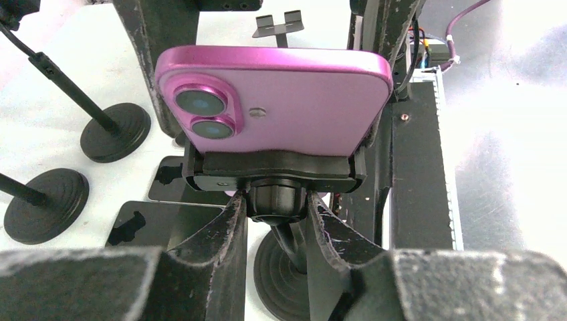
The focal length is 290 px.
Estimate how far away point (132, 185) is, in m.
0.407
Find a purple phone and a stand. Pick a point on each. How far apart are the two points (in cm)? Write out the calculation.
Purple phone: at (257, 98), depth ≈ 8.6 cm
Stand: at (46, 206), depth ≈ 39.3 cm
Gap across the image ≈ 33.2 cm
Depth gap = 39.3 - 8.6 = 30.7 cm
Distance = √(gap across the image² + depth gap²) = √(33.2² + 30.7²) = 45.2 cm
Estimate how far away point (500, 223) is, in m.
0.296
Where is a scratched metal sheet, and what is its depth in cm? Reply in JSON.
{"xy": [507, 83], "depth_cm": 38.9}
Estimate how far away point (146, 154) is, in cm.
43.3
